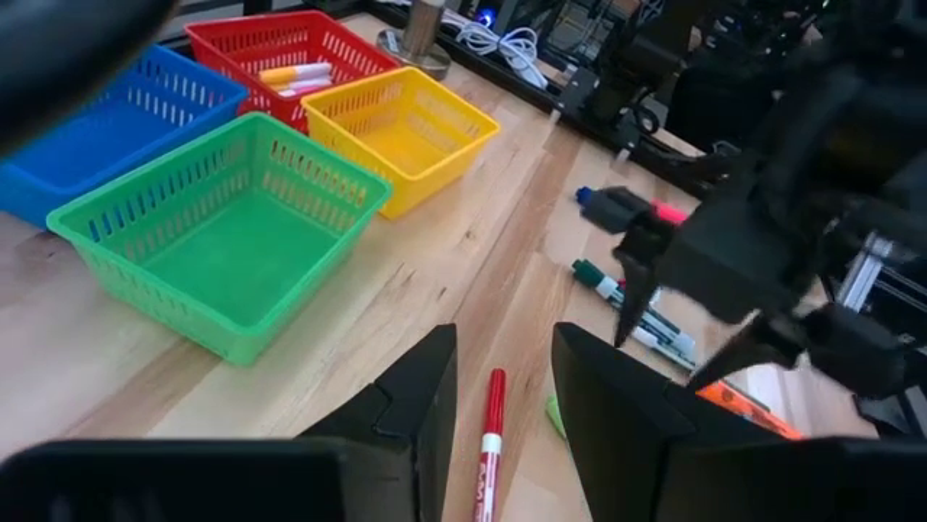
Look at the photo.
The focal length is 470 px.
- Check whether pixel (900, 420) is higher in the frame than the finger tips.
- No.
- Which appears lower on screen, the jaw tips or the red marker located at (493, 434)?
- The red marker located at (493, 434) is lower in the photo.
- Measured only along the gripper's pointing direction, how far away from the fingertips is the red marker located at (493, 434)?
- 13.1 centimeters along the approach axis.
